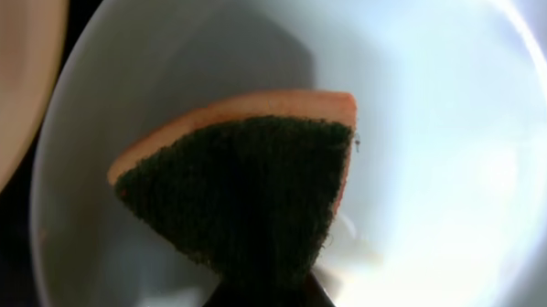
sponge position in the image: 249,196
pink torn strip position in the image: No pink torn strip visible.
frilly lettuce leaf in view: 0.
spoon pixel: Not visible.
